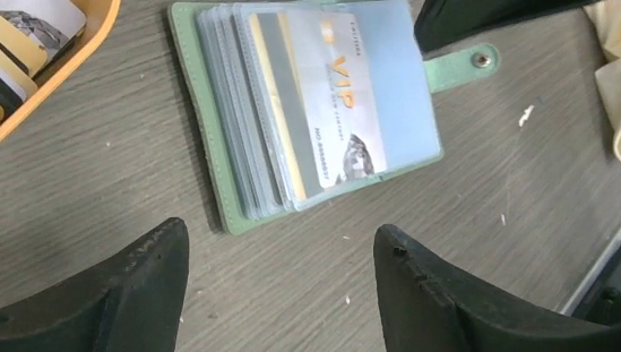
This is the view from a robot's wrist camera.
(1) how far away is pixel (123, 43) from the camera in this shot
Report lengths in centimeters.
Solution: 19.7 centimeters.
(2) Tell me if pixel (398, 182) is beyond 12 centimeters from the camera.
Solution: Yes.
(3) What's the front-to-back distance from pixel (213, 235) to pixel (368, 118), relative to the camera? Report lengths in centimeters.
Solution: 3.9 centimeters.
(4) What's the camera depth reading for pixel (124, 96)? Report lengths in centimeters.
Solution: 19.6 centimeters.
(5) distance from pixel (124, 96) to pixel (398, 182)? Report lengths in centimeters.
Solution: 16.5 centimeters.
(6) What's the z-distance of pixel (301, 191) from the camera? Report lengths in centimeters.
Solution: 22.0 centimeters.
(7) What distance is pixel (251, 180) from the camera at? Report lengths in centimeters.
Solution: 21.4 centimeters.
